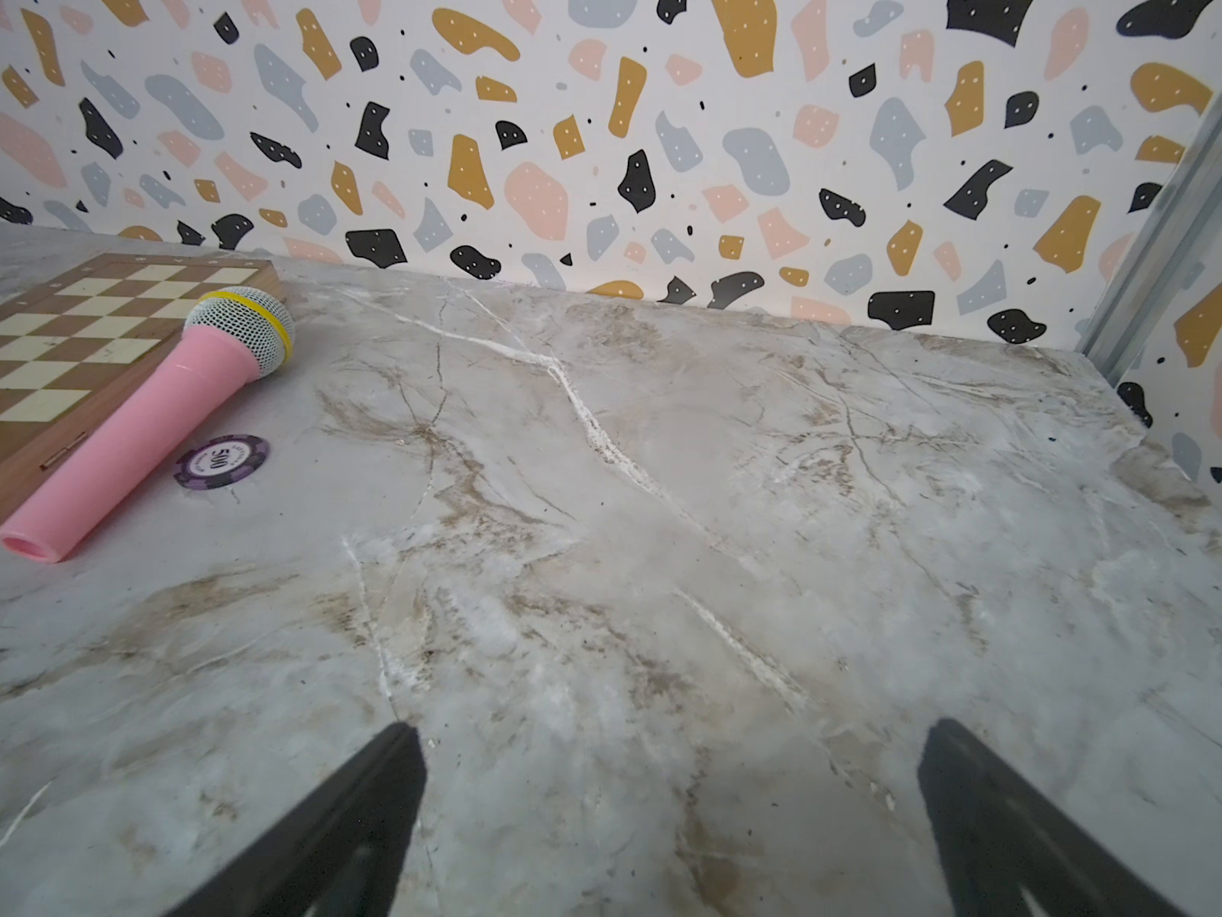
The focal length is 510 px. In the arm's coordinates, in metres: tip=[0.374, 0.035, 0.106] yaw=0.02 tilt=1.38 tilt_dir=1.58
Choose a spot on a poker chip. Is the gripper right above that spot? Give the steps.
Poker chip: pixel (221, 463)
Spot straight below the gripper: (655, 906)
Gap right in the image ~ -0.234 m
Gap up in the image ~ 0.163 m
Image right, in the arm's axes = (cos(yaw), sin(yaw)) = (cos(0.02), sin(0.02)) = (1.000, 0.020)
Image up, in the arm's axes = (-sin(yaw), cos(yaw)) = (-0.020, 1.000)
Move = gap right * image right + gap up * image up = -0.234 * (1.000, 0.020) + 0.163 * (-0.020, 1.000) = (-0.237, 0.158) m
New position = tip + move = (0.374, 0.035) + (-0.237, 0.158) = (0.137, 0.193) m
Distance to move = sqrt((-0.237)**2 + 0.158**2) = 0.285 m
Lined up (within 0.02 m)? 0.285 >= 0.02, so no
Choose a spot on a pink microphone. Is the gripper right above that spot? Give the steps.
Pink microphone: pixel (140, 429)
Spot straight below the gripper: (655, 906)
Gap right in the image ~ -0.258 m
Gap up in the image ~ 0.157 m
Image right, in the arm's axes = (cos(yaw), sin(yaw)) = (cos(0.02), sin(0.02)) = (1.000, 0.020)
Image up, in the arm's axes = (-sin(yaw), cos(yaw)) = (-0.020, 1.000)
Move = gap right * image right + gap up * image up = -0.258 * (1.000, 0.020) + 0.157 * (-0.020, 1.000) = (-0.261, 0.152) m
New position = tip + move = (0.374, 0.035) + (-0.261, 0.152) = (0.113, 0.187) m
Distance to move = sqrt((-0.261)**2 + 0.152**2) = 0.302 m
Lined up (within 0.02 m)? 0.302 >= 0.02, so no
